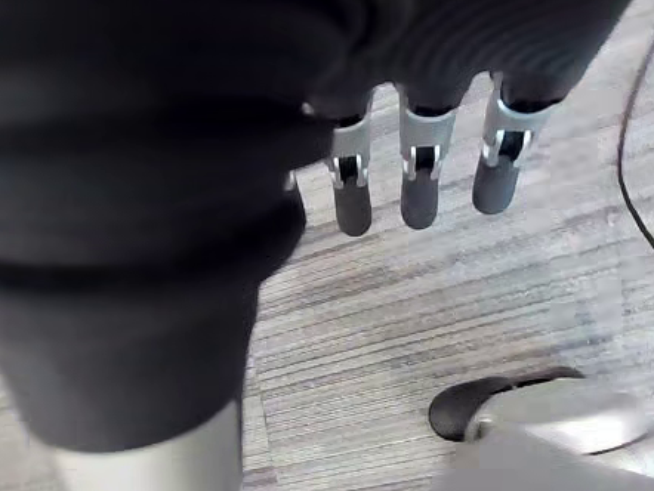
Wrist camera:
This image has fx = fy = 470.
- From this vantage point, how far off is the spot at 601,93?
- About 56.0 cm
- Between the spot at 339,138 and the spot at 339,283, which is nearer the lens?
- The spot at 339,138
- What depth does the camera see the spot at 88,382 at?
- About 6.5 cm
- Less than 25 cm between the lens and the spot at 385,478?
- Nope
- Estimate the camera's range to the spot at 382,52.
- About 8.0 cm
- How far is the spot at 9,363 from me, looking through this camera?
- About 6.7 cm
